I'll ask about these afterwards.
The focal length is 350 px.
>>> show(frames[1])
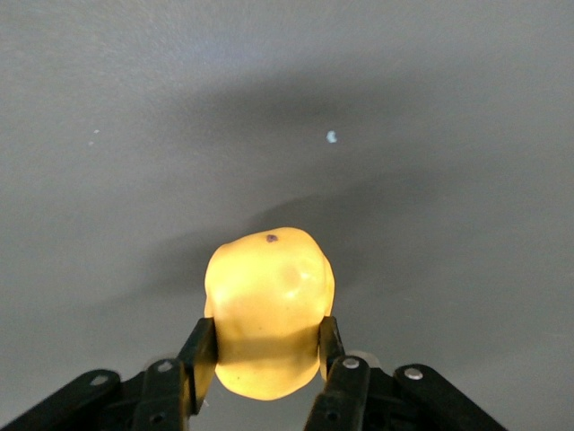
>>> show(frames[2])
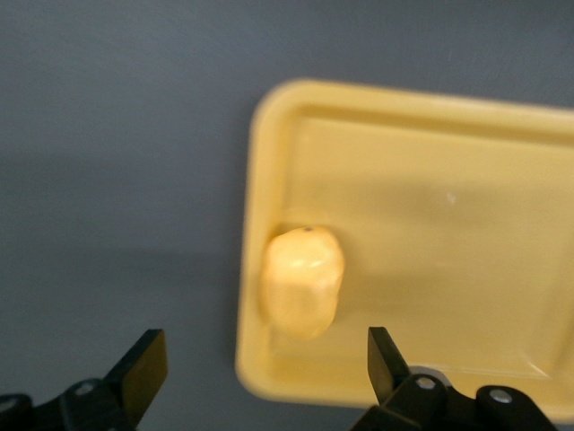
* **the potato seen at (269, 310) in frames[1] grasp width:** 57 millimetres
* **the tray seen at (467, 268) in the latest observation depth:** 303 millimetres
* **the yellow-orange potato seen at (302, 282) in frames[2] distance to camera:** 250 millimetres
